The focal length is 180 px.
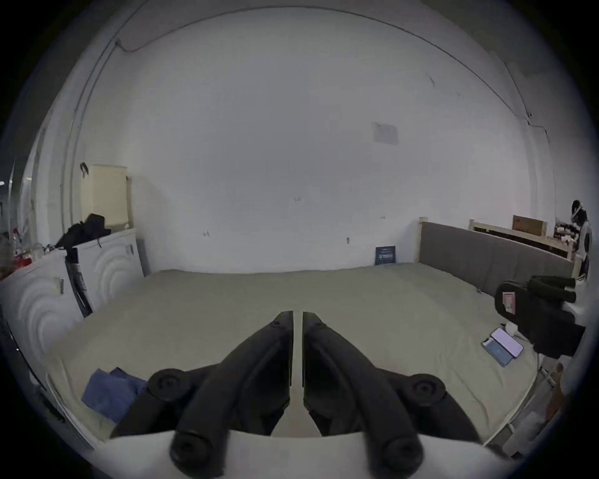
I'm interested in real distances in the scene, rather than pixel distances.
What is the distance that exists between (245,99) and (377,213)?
123.6cm

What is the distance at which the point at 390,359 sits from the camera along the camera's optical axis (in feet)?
1.27

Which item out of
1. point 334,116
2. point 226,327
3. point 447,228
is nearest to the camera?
point 226,327

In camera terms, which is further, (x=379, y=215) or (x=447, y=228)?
(x=379, y=215)

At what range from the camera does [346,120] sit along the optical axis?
102.2cm

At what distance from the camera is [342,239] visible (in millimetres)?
1179

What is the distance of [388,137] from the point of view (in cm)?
106.0

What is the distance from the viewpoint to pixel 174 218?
1063 millimetres

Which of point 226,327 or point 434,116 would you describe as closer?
point 226,327

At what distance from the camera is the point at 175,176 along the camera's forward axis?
3.296ft

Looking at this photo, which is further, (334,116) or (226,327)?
(334,116)

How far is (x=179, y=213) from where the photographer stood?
3.476 ft

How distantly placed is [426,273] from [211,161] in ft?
5.08

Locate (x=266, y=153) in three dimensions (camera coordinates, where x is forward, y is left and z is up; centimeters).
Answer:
(103.3, 21.5, 55.5)

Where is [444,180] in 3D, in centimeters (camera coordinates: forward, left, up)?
(114.1, -125.1, 51.7)

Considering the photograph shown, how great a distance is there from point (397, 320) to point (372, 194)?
862 millimetres

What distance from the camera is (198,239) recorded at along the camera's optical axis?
1105mm

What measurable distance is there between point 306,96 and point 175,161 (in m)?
1.03

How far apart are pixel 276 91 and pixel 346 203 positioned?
3.088 feet

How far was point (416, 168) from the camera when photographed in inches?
43.91

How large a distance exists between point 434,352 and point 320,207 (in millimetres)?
985

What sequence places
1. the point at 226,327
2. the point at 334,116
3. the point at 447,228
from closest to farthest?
the point at 226,327 → the point at 447,228 → the point at 334,116

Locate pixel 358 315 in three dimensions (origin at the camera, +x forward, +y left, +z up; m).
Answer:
(0.626, -0.228, -0.291)
